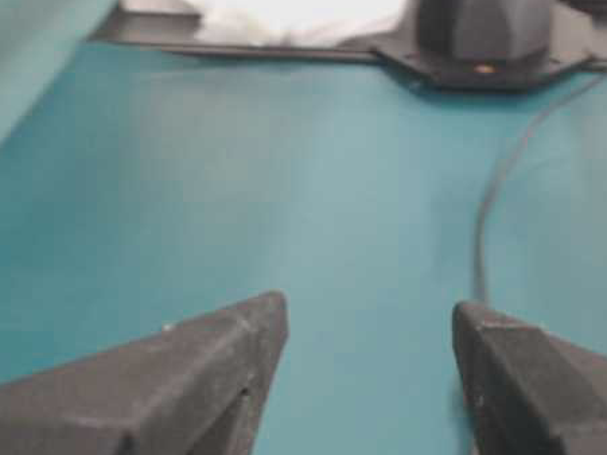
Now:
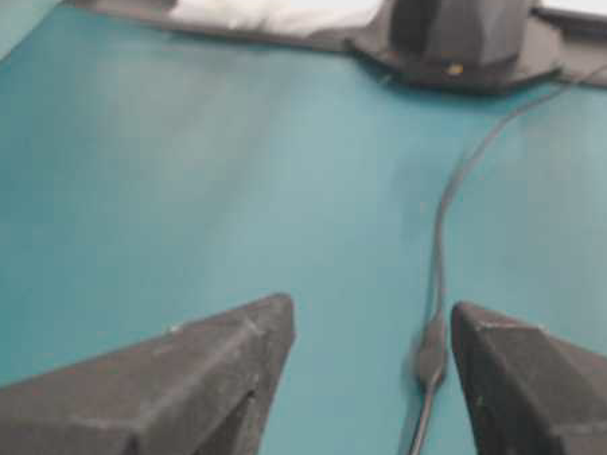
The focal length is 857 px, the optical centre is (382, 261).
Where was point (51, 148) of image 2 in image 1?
[87, 192]
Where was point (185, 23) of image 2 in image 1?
[211, 46]
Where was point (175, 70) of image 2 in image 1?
[203, 97]
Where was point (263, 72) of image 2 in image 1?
[291, 90]
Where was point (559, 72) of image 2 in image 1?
[593, 60]
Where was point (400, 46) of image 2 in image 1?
[427, 49]
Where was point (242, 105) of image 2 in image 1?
[273, 128]
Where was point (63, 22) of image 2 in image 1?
[90, 57]
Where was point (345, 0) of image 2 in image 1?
[368, 6]
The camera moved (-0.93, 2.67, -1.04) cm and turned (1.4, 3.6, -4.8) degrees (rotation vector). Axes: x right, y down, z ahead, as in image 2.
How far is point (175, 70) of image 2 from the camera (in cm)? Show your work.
Match in image 1: (203, 97)
Lens distortion: small
Corrected for the turn = (203, 97) rotated by (-1.4, -3.6, 4.8) degrees = (161, 100)
Disparity in y = 100 − 70 = 30 px
Pixels from centre = 100 − 261 = -161 px
Depth = (focal length × move down − pixels from centre × move ahead) ÷ disparity = (857 × 2.67 − (-161) × (-1.04)) ÷ 30 = (2288.19 − 167.44) ÷ 30 = 2120.75 ÷ 30 = 70.7 cm
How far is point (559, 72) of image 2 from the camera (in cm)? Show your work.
Match in image 1: (593, 60)
Lens distortion: small
Corrected for the turn = (593, 60) rotated by (-1.4, -3.6, 4.8) degrees = (551, 100)
Disparity in y = 100 − 72 = 28 px
Pixels from centre = 100 − 261 = -161 px
Depth = (focal length × move down − pixels from centre × move ahead) ÷ disparity = (857 × 2.67 − (-161) × (-1.04)) ÷ 28 = (2288.19 − 167.44) ÷ 28 = 2120.75 ÷ 28 = 75.7 cm
